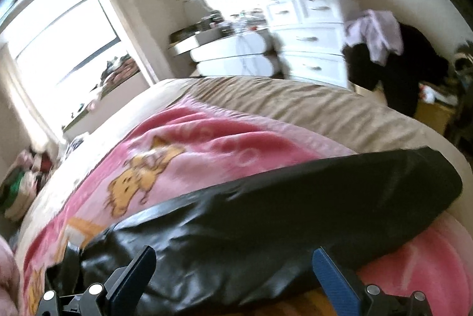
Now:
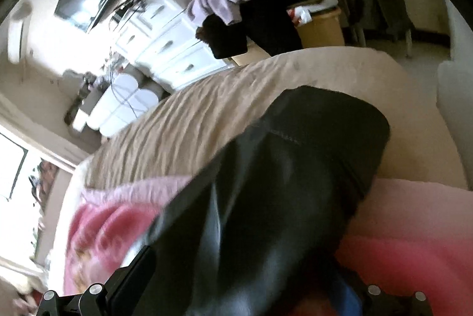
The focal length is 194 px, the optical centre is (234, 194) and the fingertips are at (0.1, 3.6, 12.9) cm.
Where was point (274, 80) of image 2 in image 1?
[413, 135]
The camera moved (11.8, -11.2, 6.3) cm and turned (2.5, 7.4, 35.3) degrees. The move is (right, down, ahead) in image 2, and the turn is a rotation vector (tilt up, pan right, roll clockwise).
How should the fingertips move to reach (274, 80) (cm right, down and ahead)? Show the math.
Match in image 1: (413, 135)
Lens distortion: too large to triangulate
Estimated depth ≈ 18.4 cm
Right of the camera ≈ 4.4 cm
Down from the camera ≈ -12.6 cm
From the fingertips = (right, down, depth) − fingertips = (4.4, -12.6, 18.4) − (0.1, 3.6, 12.9) = (4.3, -16.2, 5.5) cm
If I closed now, would that point be between the fingertips? no
